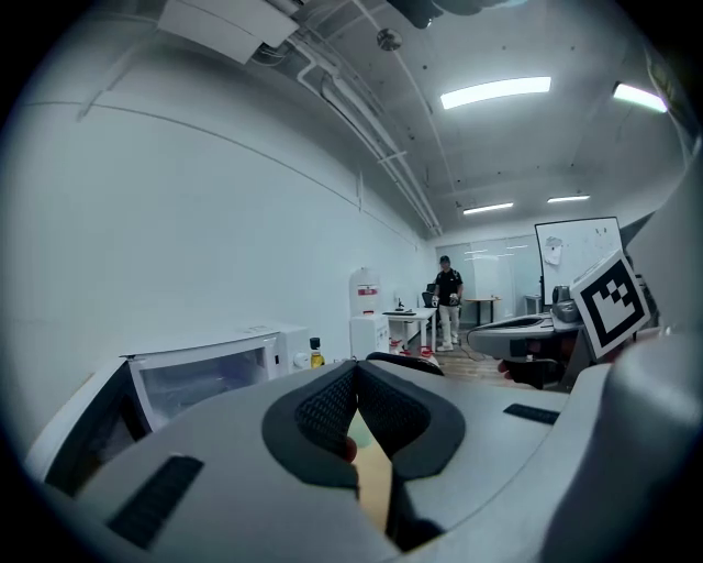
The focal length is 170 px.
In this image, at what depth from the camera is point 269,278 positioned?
1.006 meters

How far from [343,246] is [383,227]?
47.09 inches

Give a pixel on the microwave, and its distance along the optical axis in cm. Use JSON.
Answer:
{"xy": [210, 375], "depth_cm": 41.1}

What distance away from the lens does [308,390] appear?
0.069 metres

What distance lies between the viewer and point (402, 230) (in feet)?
10.957

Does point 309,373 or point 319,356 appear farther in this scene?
point 319,356

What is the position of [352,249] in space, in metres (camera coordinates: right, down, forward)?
(-0.012, -0.340, 1.805)

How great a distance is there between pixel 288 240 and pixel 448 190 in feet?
14.950

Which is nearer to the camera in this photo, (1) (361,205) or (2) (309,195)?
(2) (309,195)

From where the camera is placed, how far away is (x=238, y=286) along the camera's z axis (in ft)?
2.760

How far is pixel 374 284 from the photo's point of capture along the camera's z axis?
5.354 feet

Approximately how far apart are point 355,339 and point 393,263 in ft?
5.197

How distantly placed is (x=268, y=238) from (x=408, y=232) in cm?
330.7

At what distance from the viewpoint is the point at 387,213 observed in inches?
107.98

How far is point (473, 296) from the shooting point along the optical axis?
391.4cm

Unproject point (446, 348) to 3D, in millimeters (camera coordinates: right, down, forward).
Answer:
(1743, 1276, 2734)

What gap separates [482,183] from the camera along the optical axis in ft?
10.697

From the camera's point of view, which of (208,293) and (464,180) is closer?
(208,293)
